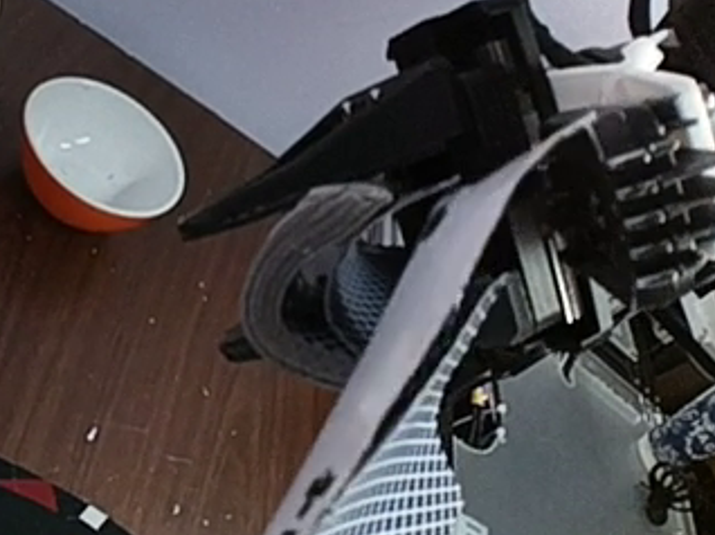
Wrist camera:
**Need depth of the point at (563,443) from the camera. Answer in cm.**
76.6 centimeters

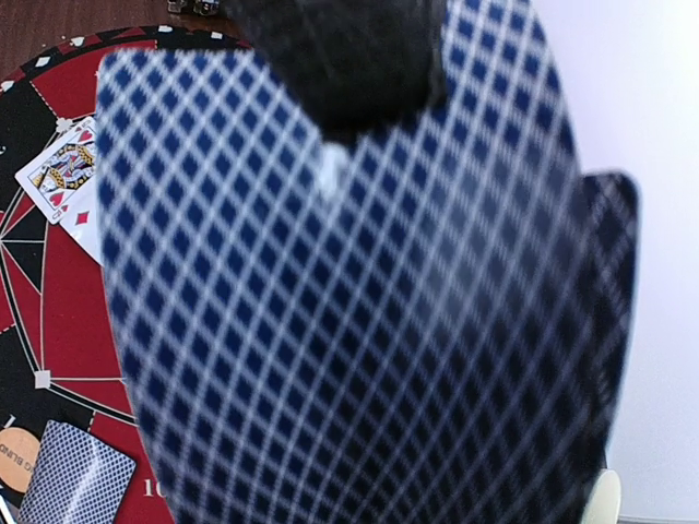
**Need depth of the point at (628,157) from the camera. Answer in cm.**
39.6 centimeters

